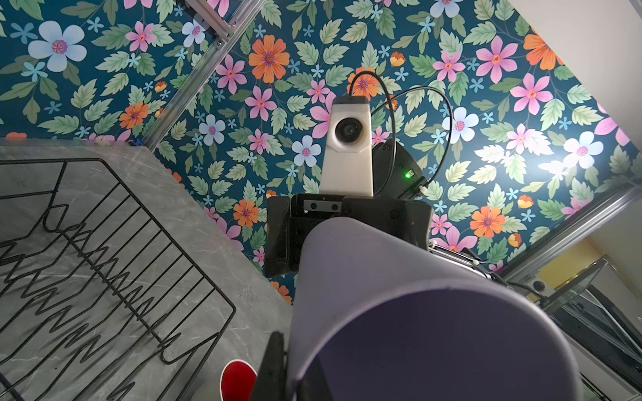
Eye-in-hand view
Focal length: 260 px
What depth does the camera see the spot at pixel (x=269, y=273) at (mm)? 176 mm
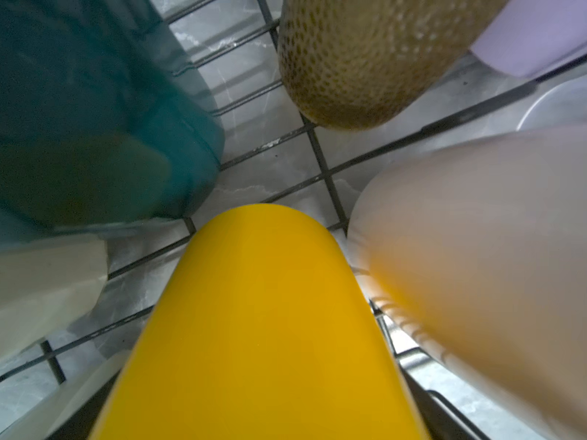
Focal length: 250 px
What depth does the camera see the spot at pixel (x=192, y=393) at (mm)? 50 mm
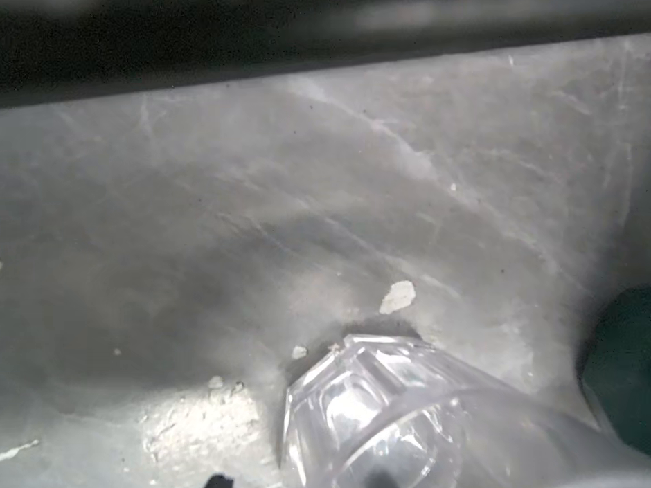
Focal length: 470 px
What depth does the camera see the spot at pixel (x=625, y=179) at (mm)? 167 mm
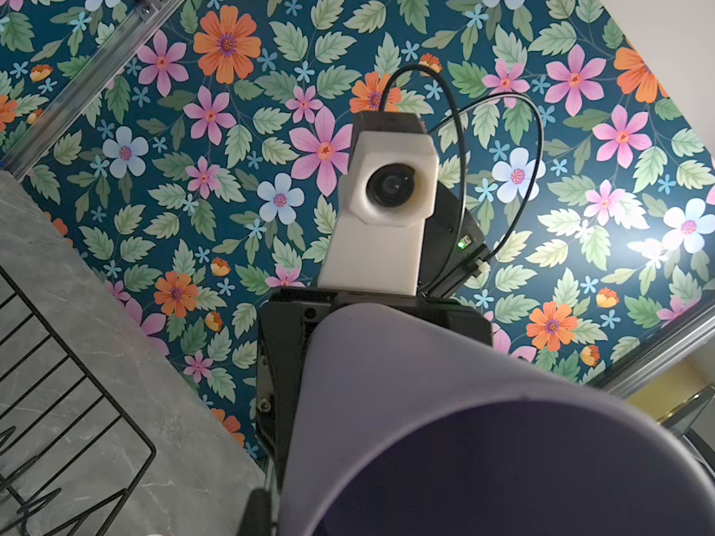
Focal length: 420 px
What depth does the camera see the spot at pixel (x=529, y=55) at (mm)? 769 mm
